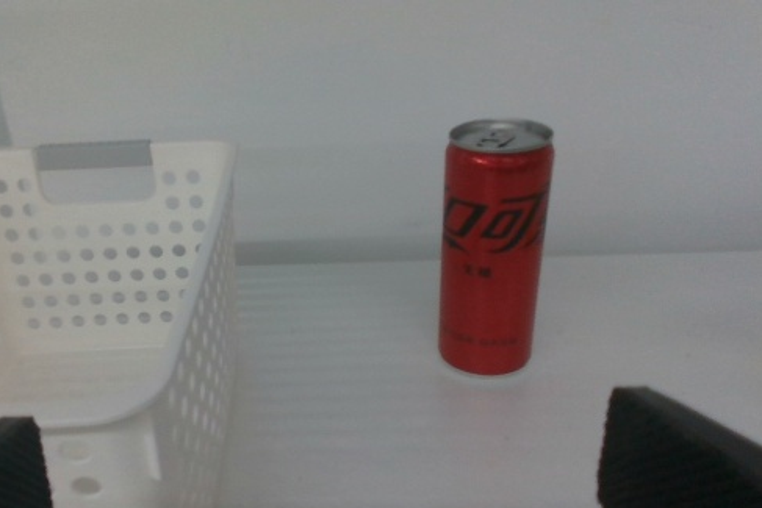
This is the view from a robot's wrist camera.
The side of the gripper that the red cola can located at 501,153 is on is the right.
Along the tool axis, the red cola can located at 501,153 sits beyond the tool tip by 26.2cm.
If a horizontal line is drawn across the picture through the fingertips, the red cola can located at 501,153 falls above it.
